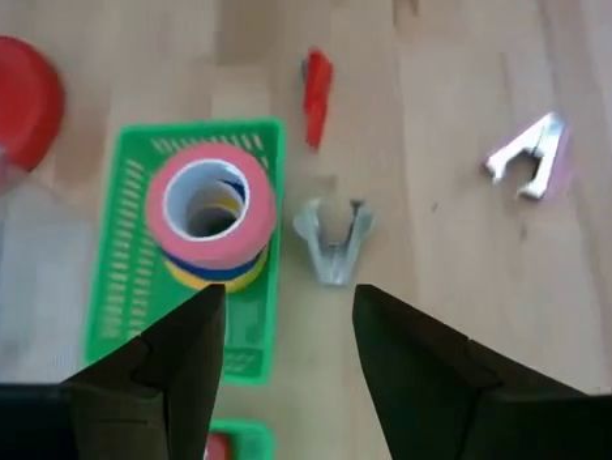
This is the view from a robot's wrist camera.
claw tip to the green basket at pixel (x=136, y=290) distance: 20.0 cm
required lateral move for the tape at pixel (x=214, y=242): left
